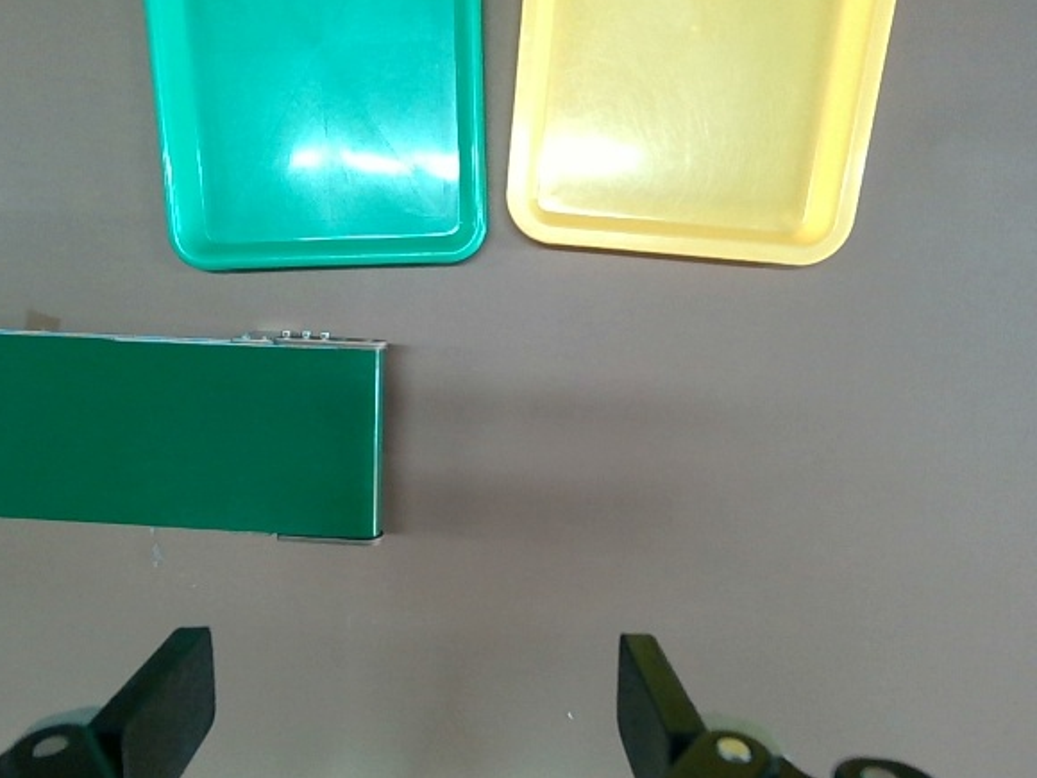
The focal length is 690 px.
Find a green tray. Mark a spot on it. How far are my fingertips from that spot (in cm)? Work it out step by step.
Where the fingertips would meet: pixel (423, 650), depth ≈ 16.4 cm
Green tray: pixel (319, 101), depth ≈ 54.6 cm
Ahead = object depth − fingertip depth = 54.6 − 16.4 = 38.2 cm
Right of the fingertips ≈ -10.8 cm
Down from the fingertips ≈ -29.5 cm
Straight-line distance = √(ahead² + right² + down²) = √(38.2² + (-10.8)² + (-29.5)²) = 49.5 cm
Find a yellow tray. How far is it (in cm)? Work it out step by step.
Pixel: (698, 101)
Opposite edges: (518, 88), (871, 118)
Size in the image = √((871 − 518)² + (118 − 88)²) = 354 px
Physical size ≈ 26.3 cm
Depth = focal length × physical size / size in the image = 690 × 26.3 / 354 = 51.3 cm
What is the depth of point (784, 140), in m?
0.537
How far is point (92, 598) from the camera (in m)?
0.644
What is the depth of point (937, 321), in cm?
56.2
